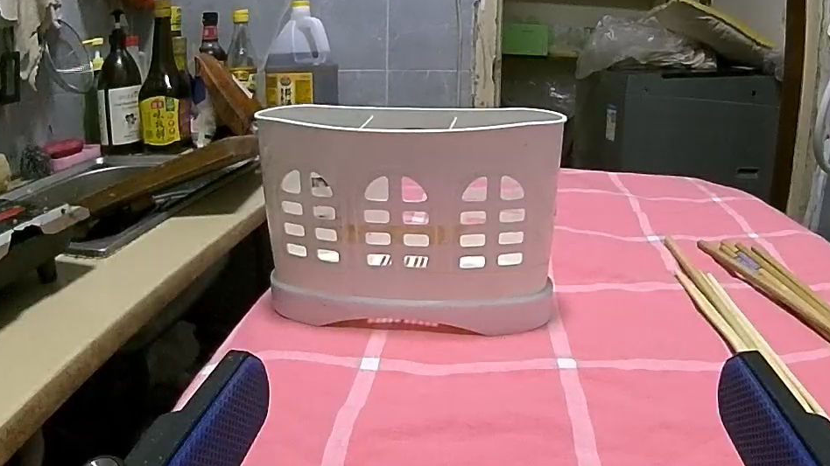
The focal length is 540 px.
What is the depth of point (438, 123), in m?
0.352
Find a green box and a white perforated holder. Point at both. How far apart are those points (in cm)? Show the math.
Green box: at (521, 38), depth: about 208.6 cm
White perforated holder: at (404, 215), depth: about 29.9 cm
Gap across the image: about 69.5 cm
Depth gap = 208.6 - 29.9 = 178.7 cm
Total distance = sqrt(gap across the image^2 + depth gap^2) = sqrt(69.5^2 + 178.7^2) = 191.7 cm
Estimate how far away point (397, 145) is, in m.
0.284
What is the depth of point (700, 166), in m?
1.398
